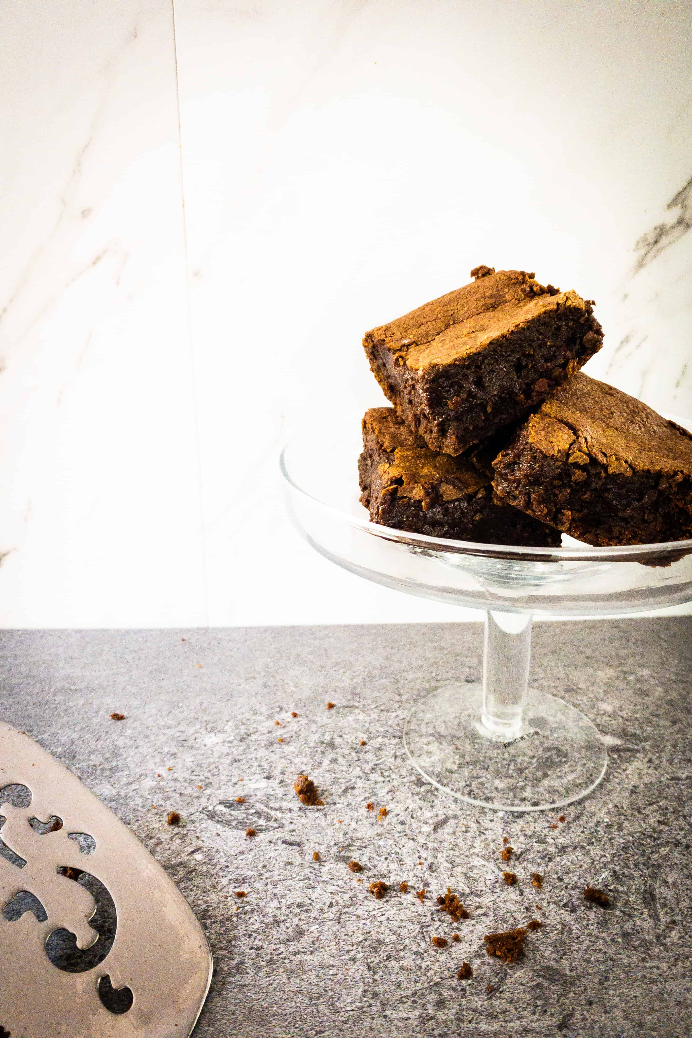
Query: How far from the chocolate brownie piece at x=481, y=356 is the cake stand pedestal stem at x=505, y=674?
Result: 12.3 centimeters.
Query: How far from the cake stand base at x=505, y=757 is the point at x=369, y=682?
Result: 7.4 centimeters.
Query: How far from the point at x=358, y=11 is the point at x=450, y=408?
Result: 17.7 centimeters.
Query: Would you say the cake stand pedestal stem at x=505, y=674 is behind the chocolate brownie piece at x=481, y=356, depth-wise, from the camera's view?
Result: Yes.
